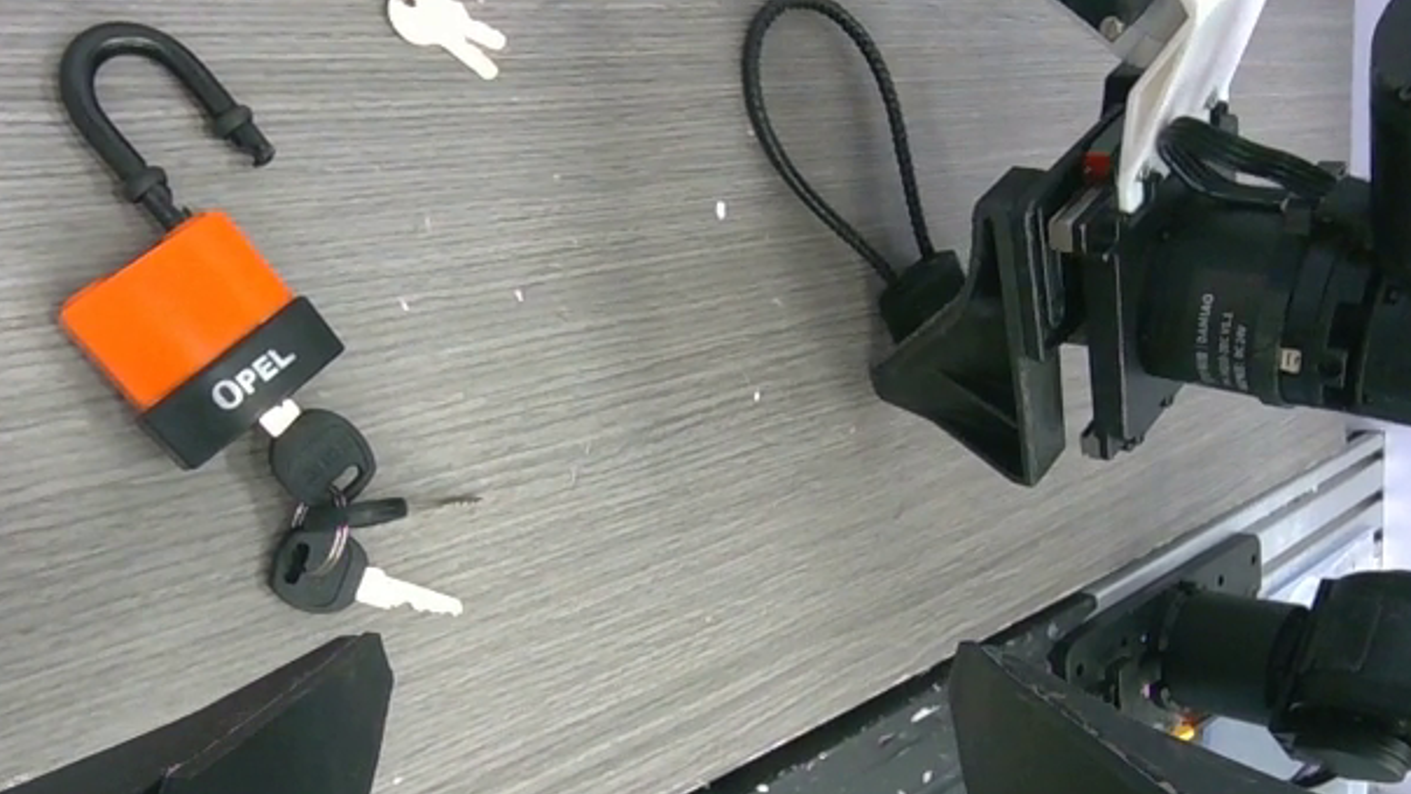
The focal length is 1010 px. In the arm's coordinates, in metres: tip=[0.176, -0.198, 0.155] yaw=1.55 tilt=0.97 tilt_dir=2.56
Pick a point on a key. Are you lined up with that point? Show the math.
Key: at (323, 449)
Where the gripper would land if lowered vertically: (339, 561)
Gap right in the image ≈ -0.006 m
Gap up in the image ≈ 0.029 m
Image right, in the arm's axes = (cos(yaw), sin(yaw)) = (cos(1.55), sin(1.55)) = (0.021, 1.000)
Image up, in the arm's axes = (-sin(yaw), cos(yaw)) = (-1.000, 0.021)
Move = gap right × image right + gap up × image up = -0.006 × (0.021, 1.000) + 0.029 × (-1.000, 0.021) = (-0.029, -0.005) m
Target = tip + move = (0.176, -0.198) + (-0.029, -0.005) = (0.147, -0.203) m
Length of the move = √((-0.029)² + (-0.005)²) = 0.029 m
Lined up (within 0.02 m)? 0.029 ≥ 0.02, so no
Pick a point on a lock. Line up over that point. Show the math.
Lock: at (192, 325)
Where the gripper would land if lowered vertically: (339, 561)
Gap right in the image ≈ -0.035 m
Gap up in the image ≈ 0.056 m
Image right, in the arm's axes = (cos(yaw), sin(yaw)) = (cos(1.55), sin(1.55)) = (0.021, 1.000)
Image up, in the arm's axes = (-sin(yaw), cos(yaw)) = (-1.000, 0.021)
Move = gap right × image right + gap up × image up = -0.035 × (0.021, 1.000) + 0.056 × (-1.000, 0.021) = (-0.057, -0.034) m
Target = tip + move = (0.176, -0.198) + (-0.057, -0.034) = (0.119, -0.232) m
Length of the move = √((-0.057)² + (-0.034)²) = 0.066 m
Lined up to begin with (within 0.02 m)? 0.066 ≥ 0.02, so no
